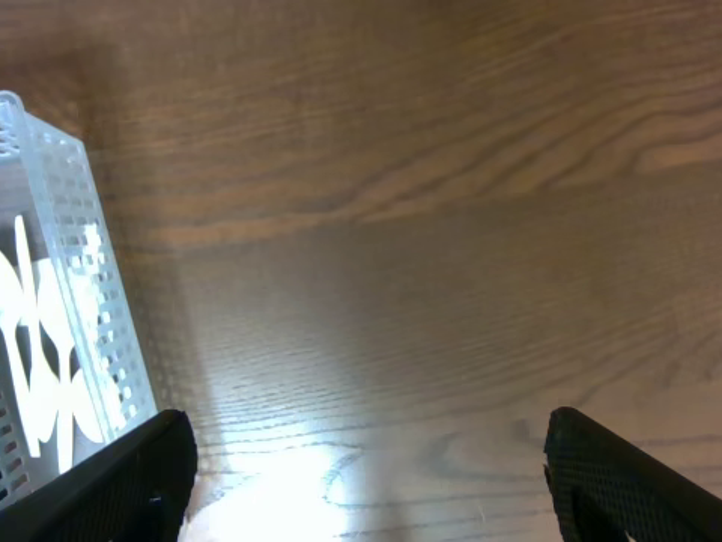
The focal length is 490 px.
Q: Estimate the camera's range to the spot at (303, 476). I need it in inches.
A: About 15.5 inches.
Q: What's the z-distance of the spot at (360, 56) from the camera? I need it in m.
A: The camera is 0.368 meters from the spot at (360, 56).
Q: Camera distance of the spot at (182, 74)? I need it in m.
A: I'd say 0.364 meters.
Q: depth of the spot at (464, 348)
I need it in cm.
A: Its depth is about 39.0 centimeters.
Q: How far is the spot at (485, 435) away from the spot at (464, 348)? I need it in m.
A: I'd say 0.075 meters.
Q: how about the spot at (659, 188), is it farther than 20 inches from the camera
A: Nope.
